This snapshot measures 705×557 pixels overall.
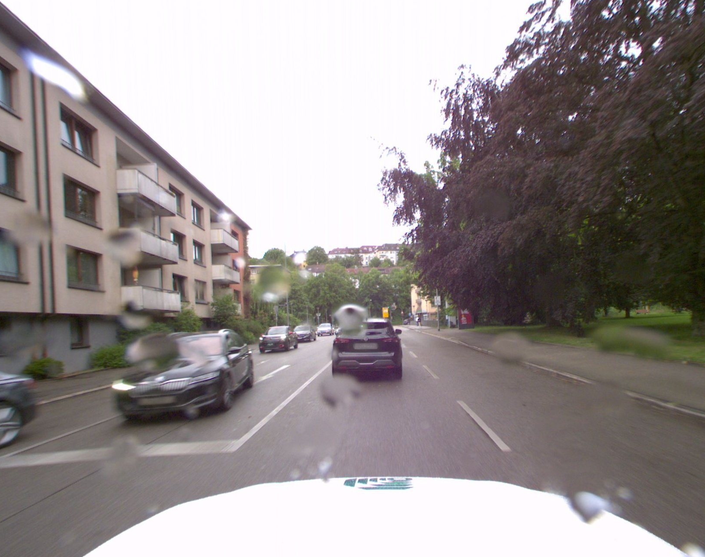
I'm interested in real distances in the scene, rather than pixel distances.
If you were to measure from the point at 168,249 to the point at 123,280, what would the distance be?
2.77 metres

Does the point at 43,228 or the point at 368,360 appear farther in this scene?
the point at 43,228

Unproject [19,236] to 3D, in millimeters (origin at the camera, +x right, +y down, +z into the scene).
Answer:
(-11230, -1321, 14999)

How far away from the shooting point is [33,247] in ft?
50.3

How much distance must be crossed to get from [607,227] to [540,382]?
40.4 ft

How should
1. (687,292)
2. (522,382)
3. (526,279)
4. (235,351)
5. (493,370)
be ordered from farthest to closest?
(526,279), (687,292), (493,370), (522,382), (235,351)

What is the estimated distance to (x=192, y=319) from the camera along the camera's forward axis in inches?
1009

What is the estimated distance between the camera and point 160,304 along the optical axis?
878 inches

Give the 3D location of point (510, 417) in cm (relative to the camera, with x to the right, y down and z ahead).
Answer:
(245, 212, 619)

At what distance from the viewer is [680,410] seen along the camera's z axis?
6214 mm

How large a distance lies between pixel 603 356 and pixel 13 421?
1427 cm

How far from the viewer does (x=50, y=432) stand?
6.88m

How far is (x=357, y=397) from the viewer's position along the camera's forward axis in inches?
324

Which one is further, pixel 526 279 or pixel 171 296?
pixel 526 279

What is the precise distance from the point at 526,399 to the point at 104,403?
9306mm

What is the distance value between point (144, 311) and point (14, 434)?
55.9ft

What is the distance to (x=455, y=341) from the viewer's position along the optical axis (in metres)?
25.3

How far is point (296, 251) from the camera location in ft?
139

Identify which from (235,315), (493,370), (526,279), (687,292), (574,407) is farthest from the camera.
(235,315)

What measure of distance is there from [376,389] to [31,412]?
6.15 meters

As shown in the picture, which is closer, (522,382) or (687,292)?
(522,382)

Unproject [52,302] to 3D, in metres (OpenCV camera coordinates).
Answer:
(-10.85, 0.93, 15.77)

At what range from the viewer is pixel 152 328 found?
69.4 feet
